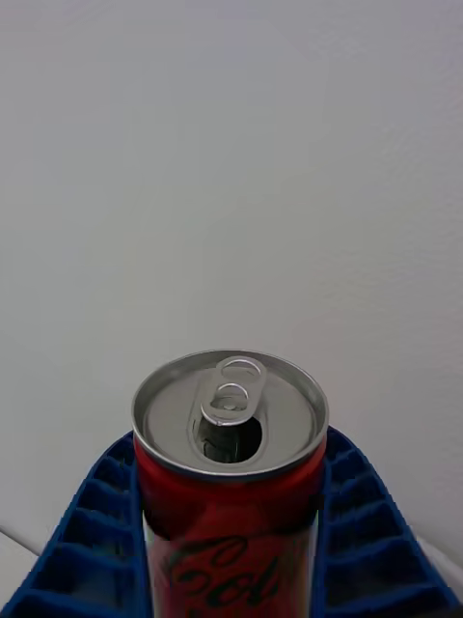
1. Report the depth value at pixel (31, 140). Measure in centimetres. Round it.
About 32 centimetres from the camera.
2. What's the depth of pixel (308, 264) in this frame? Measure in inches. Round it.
That's 11 inches.
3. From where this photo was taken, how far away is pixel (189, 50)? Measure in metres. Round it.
About 0.26 metres from the camera.
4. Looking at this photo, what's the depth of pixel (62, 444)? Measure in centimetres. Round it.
About 43 centimetres from the camera.
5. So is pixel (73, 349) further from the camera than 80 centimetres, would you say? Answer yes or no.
no
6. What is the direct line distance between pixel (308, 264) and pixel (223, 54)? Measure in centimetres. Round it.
My estimate is 16 centimetres.
